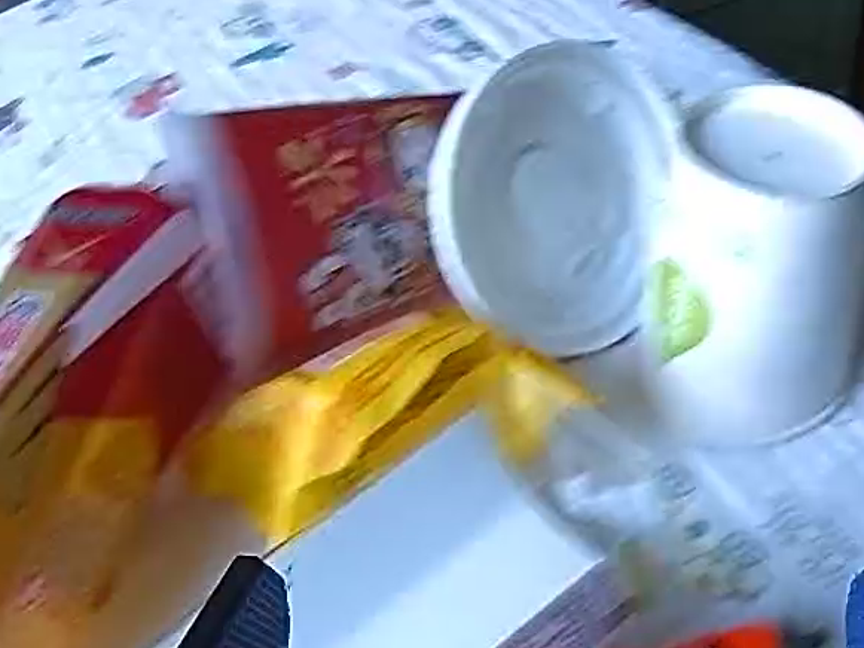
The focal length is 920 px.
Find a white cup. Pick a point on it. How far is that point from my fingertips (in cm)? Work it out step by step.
Where the fingertips would meet: at (566, 571), depth ≈ 13.1 cm
White cup: at (754, 289), depth ≈ 22.6 cm
Forward = object depth − fingertip depth = 22.6 − 13.1 = 9.5 cm
Right of the fingertips ≈ 4.7 cm
Down from the fingertips ≈ -4.6 cm
Total distance = √(forward² + right² + down²) = √(9.5² + 4.7² + (-4.6)²) = 11.6 cm
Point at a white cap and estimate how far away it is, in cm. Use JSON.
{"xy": [547, 167], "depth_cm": 28.1}
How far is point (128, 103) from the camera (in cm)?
41.2
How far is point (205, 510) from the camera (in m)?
0.25
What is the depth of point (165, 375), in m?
0.23
